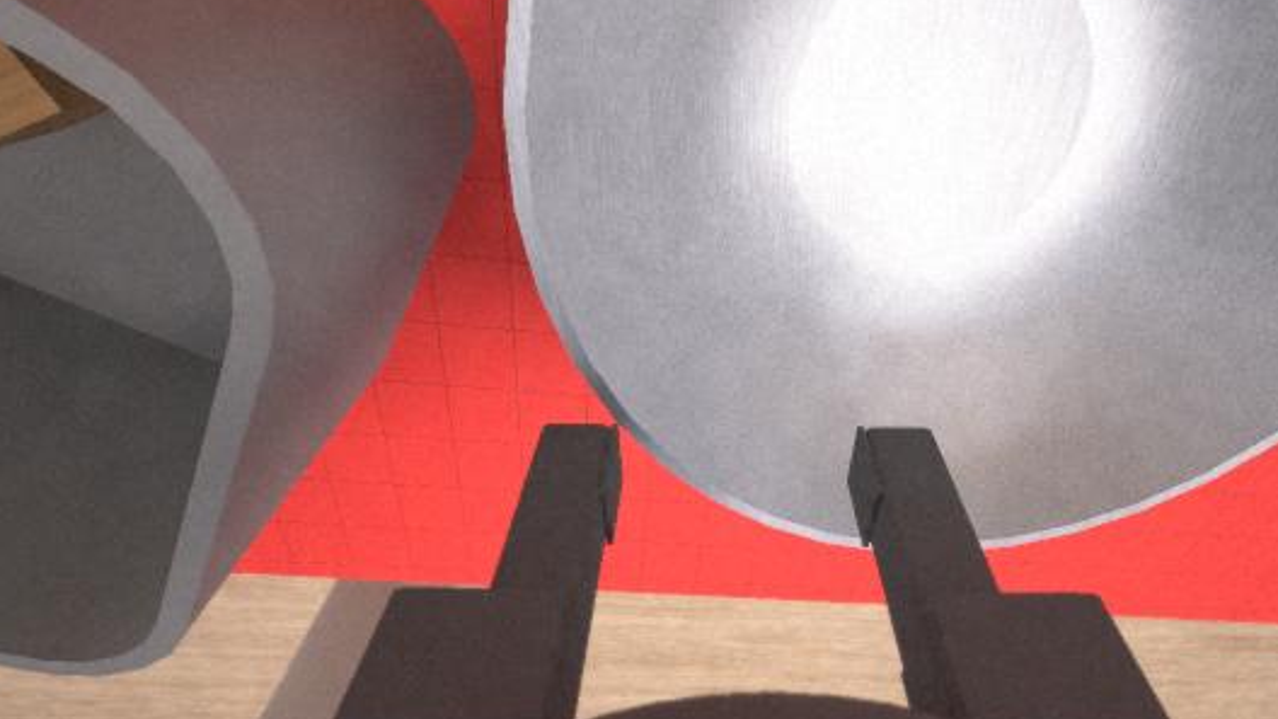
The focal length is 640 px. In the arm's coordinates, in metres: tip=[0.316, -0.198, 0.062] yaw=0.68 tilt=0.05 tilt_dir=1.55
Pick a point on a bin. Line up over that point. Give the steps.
Bin: at (139, 282)
Spot straight below the gripper: (728, 372)
Offset right in the image: about -0.148 m
Offset up in the image: about 0.011 m
Image right, in the arm's axes = (cos(yaw), sin(yaw)) = (cos(0.68), sin(0.68)) = (0.778, 0.629)
Image up, in the arm's axes = (-sin(yaw), cos(yaw)) = (-0.629, 0.778)
Move = offset right * image right + offset up * image up = -0.148 * (0.778, 0.629) + 0.011 * (-0.629, 0.778) = (-0.122, -0.085) m
Target = tip + move = (0.316, -0.198) + (-0.122, -0.085) = (0.194, -0.283) m
Length of the move = sqrt((-0.122)^2 + (-0.085)^2) = 0.149 m
Already lined up (within 0.02 m)? 0.149 >= 0.02, so no
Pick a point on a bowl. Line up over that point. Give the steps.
Bowl: at (991, 211)
Spot straight below the gripper: (728, 372)
Offset right in the image: about 0.065 m
Offset up in the image: about 0.030 m
Image right, in the arm's axes = (cos(yaw), sin(yaw)) = (cos(0.68), sin(0.68)) = (0.778, 0.629)
Image up, in the arm's axes = (-sin(yaw), cos(yaw)) = (-0.629, 0.778)
Move = offset right * image right + offset up * image up = 0.065 * (0.778, 0.629) + 0.030 * (-0.629, 0.778) = (0.032, 0.064) m
Target = tip + move = (0.316, -0.198) + (0.032, 0.064) = (0.348, -0.134) m
Length of the move = sqrt(0.032^2 + 0.064^2) = 0.072 m
Already lined up (within 0.02 m)? 0.072 >= 0.02, so no
